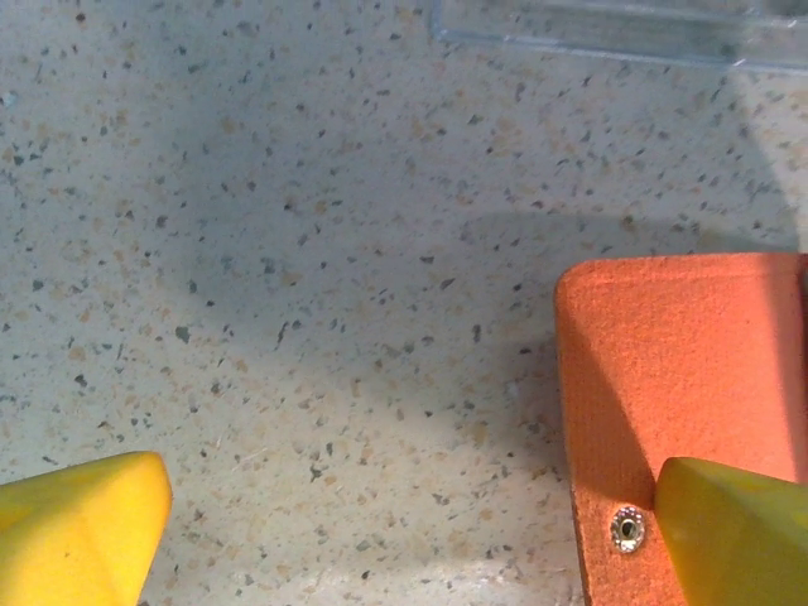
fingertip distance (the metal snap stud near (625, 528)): 44 millimeters
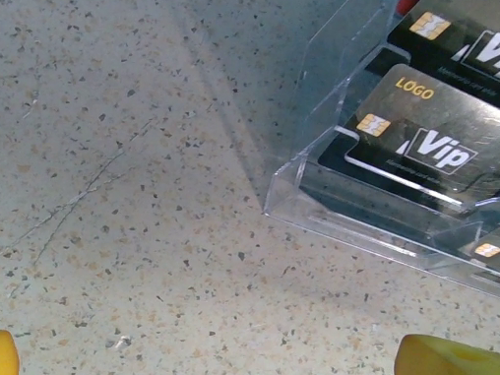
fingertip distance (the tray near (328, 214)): 134 millimeters
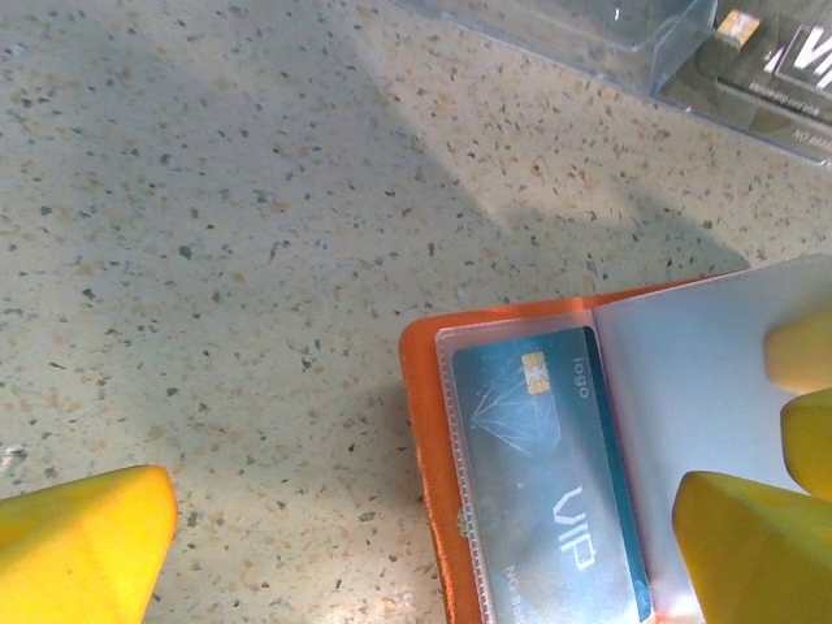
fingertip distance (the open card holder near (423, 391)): 35 millimeters
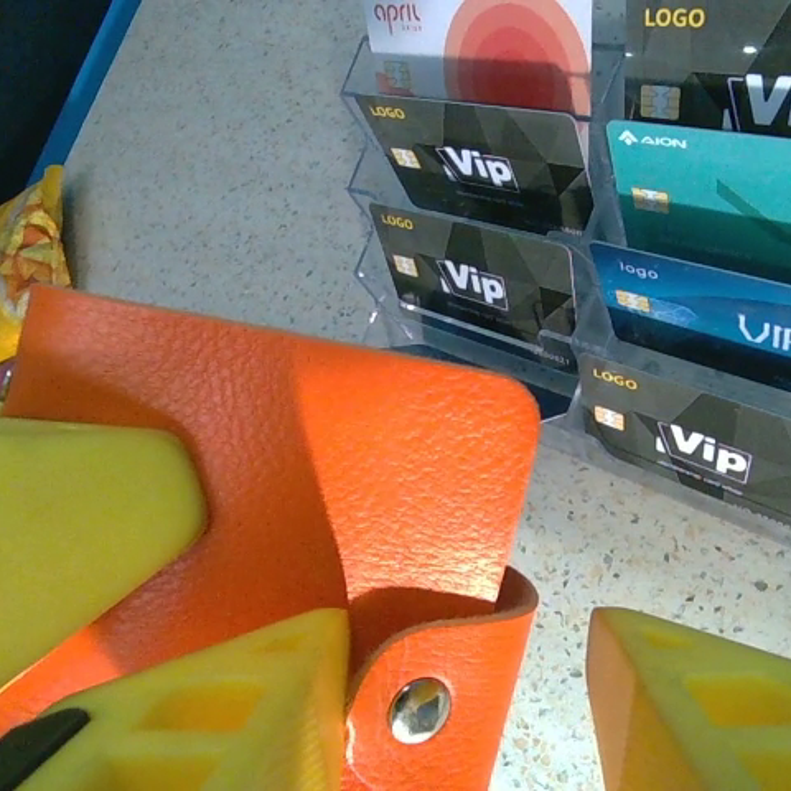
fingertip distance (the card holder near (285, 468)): 36 millimeters
